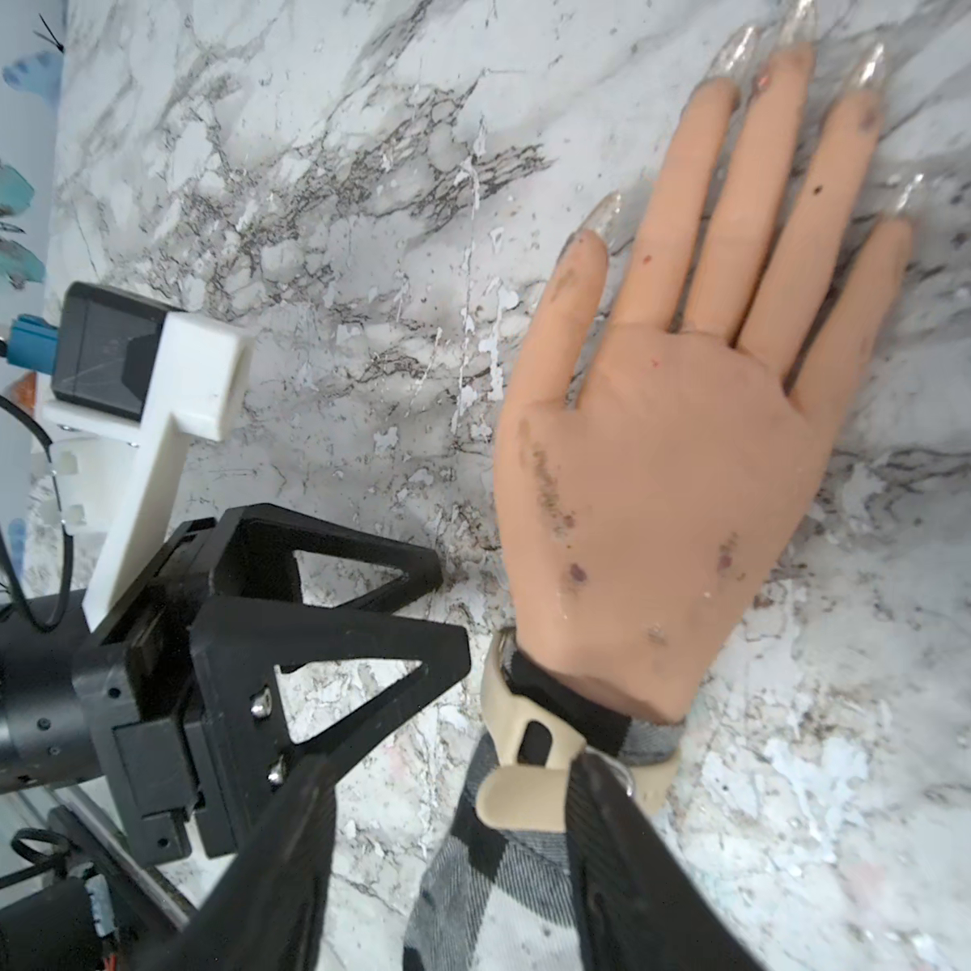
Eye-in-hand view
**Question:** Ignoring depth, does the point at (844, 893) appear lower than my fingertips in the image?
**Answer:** yes

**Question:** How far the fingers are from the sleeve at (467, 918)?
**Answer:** 81 millimetres

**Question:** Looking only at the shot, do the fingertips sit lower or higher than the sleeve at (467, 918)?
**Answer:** higher

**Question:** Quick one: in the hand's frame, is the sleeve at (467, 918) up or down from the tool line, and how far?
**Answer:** 78 millimetres down

